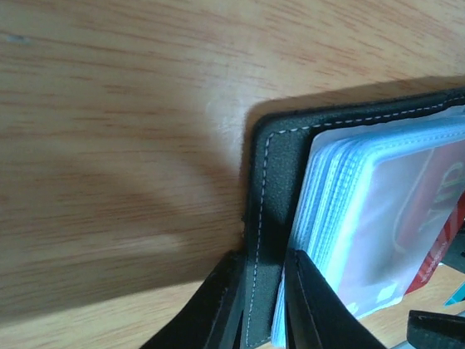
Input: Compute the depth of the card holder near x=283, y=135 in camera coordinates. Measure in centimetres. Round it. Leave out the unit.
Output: 7
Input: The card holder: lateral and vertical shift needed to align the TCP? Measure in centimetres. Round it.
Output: right 0, up 4
